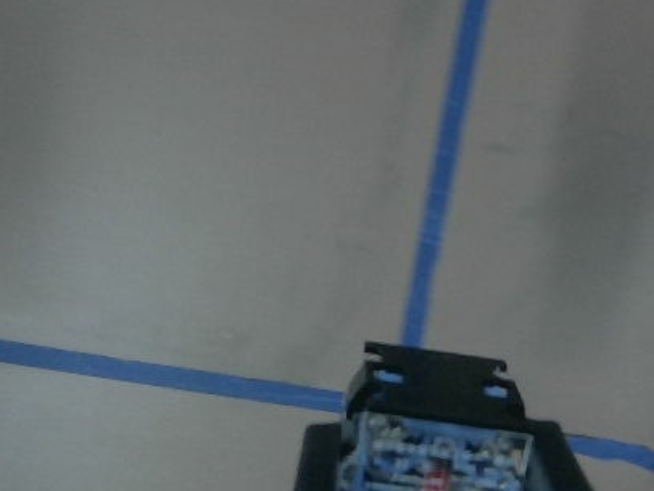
[request] What's the range from the camera to point x=176, y=335, in centimetres? Answer in JSON.
[reply] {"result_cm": 31.8}
[request] What's the range from the camera to point x=467, y=454, in centimetres? Answer in JSON.
[reply] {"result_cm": 14.3}
[request] What's the range from the camera to point x=100, y=251, in centimetres? Answer in JSON.
[reply] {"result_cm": 31.0}
[request] What's the range from the camera to point x=561, y=221, in centimetres? Answer in JSON.
[reply] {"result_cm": 30.6}
[request] What's the range from the camera to point x=268, y=131, in centimetres? Answer in JSON.
[reply] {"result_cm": 29.8}
[request] What's the range from the camera to point x=380, y=210, in centimetres? Answer in JSON.
[reply] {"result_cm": 30.5}
